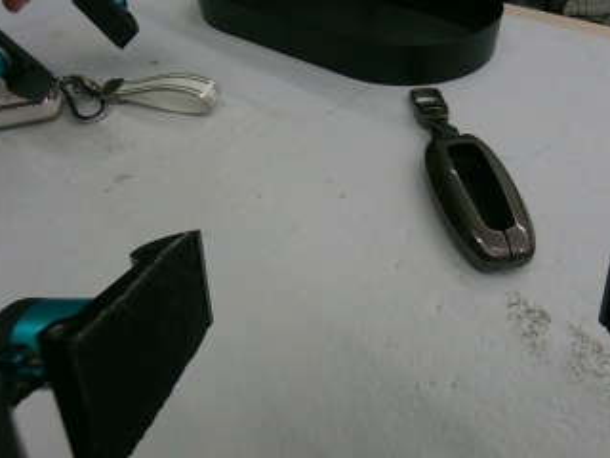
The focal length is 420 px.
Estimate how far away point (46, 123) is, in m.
0.274
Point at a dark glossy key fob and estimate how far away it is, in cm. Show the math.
Position in the image: (477, 195)
Edges: (434, 194), (499, 161)
Size in pixels = √((499 − 434)² + (194 − 161)²) = 73 px
Actual size ≈ 3.7 cm
Depth = focal length × actual size ÷ size in pixels = 420 × 3.7 ÷ 73 = 21.3 cm
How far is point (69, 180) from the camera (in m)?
0.233
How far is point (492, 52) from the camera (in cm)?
32.4
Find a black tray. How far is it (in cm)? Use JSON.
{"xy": [330, 33], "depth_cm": 29.2}
